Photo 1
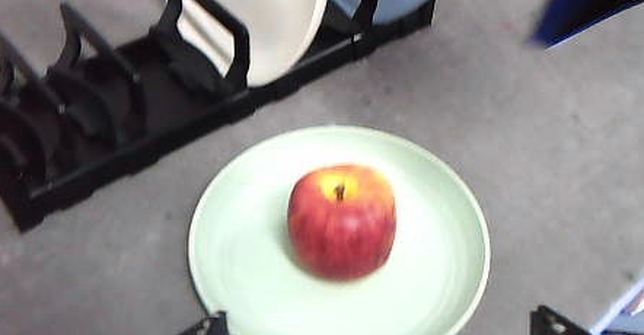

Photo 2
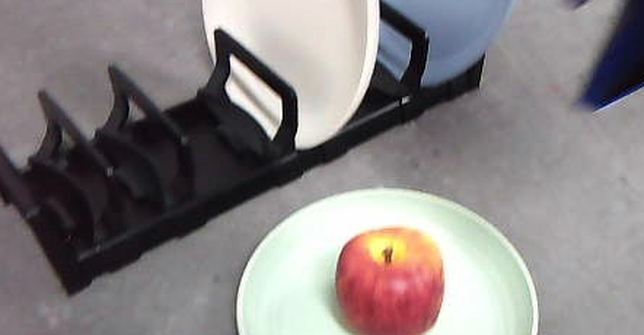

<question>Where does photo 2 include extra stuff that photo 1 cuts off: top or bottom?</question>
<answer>top</answer>
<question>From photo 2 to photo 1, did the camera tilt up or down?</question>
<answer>down</answer>
